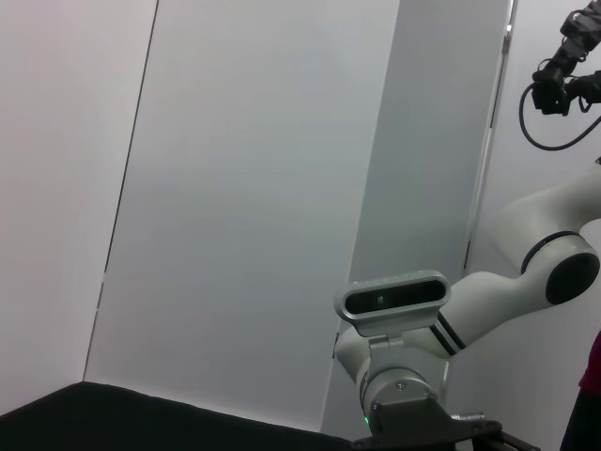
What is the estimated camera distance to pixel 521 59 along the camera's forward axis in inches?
53.35

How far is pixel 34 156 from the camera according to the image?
2.338 ft

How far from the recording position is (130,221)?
0.909 meters

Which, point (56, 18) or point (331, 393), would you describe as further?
point (331, 393)

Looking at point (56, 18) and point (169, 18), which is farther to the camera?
point (169, 18)

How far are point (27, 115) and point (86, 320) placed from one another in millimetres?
346

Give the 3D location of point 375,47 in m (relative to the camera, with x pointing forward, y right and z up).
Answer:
(0.913, 0.128, 0.287)

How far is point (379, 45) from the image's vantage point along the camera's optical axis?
2.994 feet

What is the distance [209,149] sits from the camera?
91.0cm

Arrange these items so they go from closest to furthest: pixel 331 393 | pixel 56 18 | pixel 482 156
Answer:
pixel 56 18 < pixel 331 393 < pixel 482 156

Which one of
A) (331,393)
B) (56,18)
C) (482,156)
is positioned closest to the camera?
(56,18)

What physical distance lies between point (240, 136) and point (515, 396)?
773 mm

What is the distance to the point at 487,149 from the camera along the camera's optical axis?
1.279 m

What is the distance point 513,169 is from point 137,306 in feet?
2.736

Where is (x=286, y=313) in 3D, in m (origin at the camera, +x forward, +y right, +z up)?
(0.899, -0.012, -0.134)

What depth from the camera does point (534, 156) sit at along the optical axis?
1.253 m

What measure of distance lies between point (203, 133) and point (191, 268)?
21.5 centimetres

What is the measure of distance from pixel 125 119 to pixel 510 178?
2.671 ft

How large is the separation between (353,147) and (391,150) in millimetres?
117

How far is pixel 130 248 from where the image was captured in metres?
0.907

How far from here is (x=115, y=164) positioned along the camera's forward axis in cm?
89.6

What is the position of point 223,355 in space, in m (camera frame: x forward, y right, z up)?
(0.899, -0.110, -0.200)
